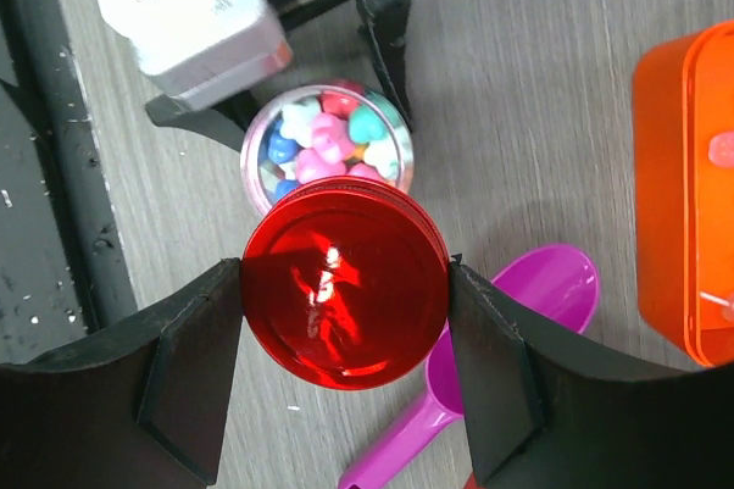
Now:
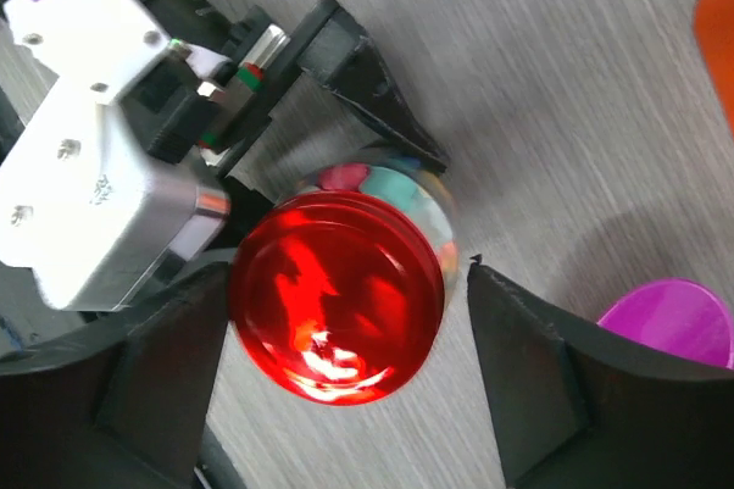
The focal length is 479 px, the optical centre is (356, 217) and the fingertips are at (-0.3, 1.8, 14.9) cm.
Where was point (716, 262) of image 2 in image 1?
[595, 257]
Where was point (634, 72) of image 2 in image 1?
[585, 95]
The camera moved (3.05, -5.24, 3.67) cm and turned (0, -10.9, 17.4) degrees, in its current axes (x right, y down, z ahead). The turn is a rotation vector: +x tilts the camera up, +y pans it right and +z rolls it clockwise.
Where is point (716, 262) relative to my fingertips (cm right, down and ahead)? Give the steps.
Same point in image 1: (595, 257)
Lens distortion: small
Corrected for the turn = (595, 257) rotated by (0, 10.9, -17.4) degrees = (722, 165)
Parallax in y = 165 - 262 = -97 px
Pixels from centre = 165 - 217 = -52 px
Depth = (focal length × move down - pixels from centre × move ahead) / parallax = (479 × (-5.24) - (-52) × 3.67) / (-97) = (-2509.96 - (-190.84)) / (-97) = -2319.12 / (-97) = 23.9 cm
Right of the camera ≈ 18.2 cm
Down from the camera ≈ 2.3 cm
From the fingertips = (right, down, depth) - fingertips = (18.2, 2.3, 23.9) - (-0.3, 1.8, 14.9) = (18.5, 0.5, 9.0) cm
Between the fingers? no
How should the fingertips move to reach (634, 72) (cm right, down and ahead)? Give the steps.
Same point in image 1: (585, 95)
Lens distortion: small
Corrected for the turn = (585, 95) rotated by (0, 10.9, -17.4) degrees = (653, -3)
Parallax in y = -3 - 72 = -75 px
Pixels from centre = -3 - 217 = -220 px
Depth = (focal length × move down - pixels from centre × move ahead) / parallax = (479 × (-5.24) - (-220) × 3.67) / (-75) = (-2509.96 - (-807.4)) / (-75) = -1702.56 / (-75) = 22.7 cm
Right of the camera ≈ 13.3 cm
Down from the camera ≈ -7.0 cm
From the fingertips = (right, down, depth) - fingertips = (13.3, -7.0, 22.7) - (-0.3, 1.8, 14.9) = (13.6, -8.8, 7.8) cm
Between the fingers? no
